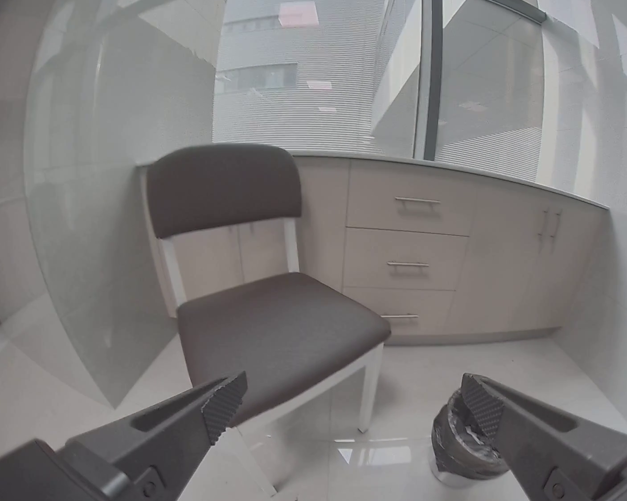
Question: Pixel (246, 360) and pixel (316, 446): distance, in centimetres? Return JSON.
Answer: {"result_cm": 46.5}

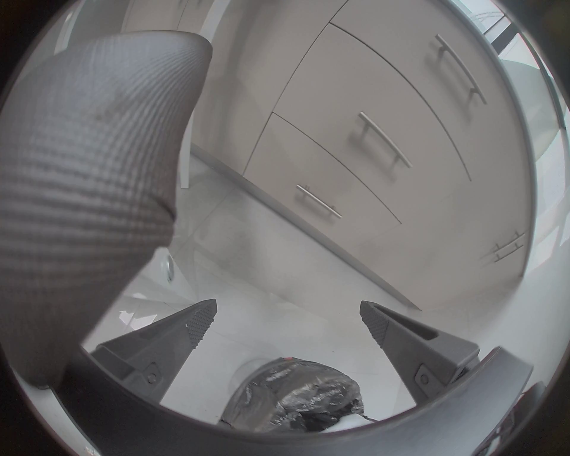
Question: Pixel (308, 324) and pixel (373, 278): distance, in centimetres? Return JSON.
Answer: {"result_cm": 45.7}

